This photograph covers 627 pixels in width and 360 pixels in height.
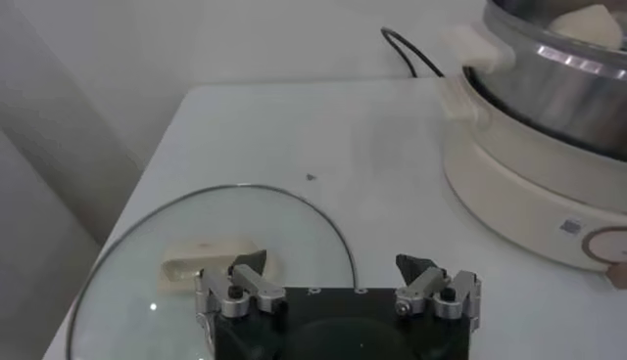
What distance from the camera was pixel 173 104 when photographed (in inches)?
26.87

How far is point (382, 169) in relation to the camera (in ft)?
1.53

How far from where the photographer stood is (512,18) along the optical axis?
10.80 inches

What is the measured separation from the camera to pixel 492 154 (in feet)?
1.12

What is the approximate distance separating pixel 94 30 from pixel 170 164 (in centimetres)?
32.3

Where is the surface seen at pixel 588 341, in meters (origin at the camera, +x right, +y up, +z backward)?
(0.251, -0.147, -0.293)

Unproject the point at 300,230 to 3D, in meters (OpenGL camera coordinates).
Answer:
(-0.018, -0.058, -0.384)

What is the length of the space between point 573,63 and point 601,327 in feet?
0.81

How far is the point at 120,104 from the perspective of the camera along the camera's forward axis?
67.8 centimetres

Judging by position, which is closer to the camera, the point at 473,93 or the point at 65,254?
the point at 473,93

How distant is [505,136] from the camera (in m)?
0.32

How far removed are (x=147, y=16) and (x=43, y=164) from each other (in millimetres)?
497

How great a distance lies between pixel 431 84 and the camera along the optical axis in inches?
25.17

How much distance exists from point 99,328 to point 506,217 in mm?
429

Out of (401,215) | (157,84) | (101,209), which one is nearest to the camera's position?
(401,215)

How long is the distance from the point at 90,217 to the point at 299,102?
0.74m

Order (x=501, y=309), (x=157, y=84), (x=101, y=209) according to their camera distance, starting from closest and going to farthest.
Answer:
(x=501, y=309) < (x=157, y=84) < (x=101, y=209)

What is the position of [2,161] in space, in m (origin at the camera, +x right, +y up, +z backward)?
(-0.542, 0.034, -0.554)

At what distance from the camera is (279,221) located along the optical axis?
1.292 ft

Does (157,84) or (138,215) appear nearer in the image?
(138,215)

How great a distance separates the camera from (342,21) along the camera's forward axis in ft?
1.91

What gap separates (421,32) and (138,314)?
625 millimetres

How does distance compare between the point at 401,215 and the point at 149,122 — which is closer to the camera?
the point at 401,215
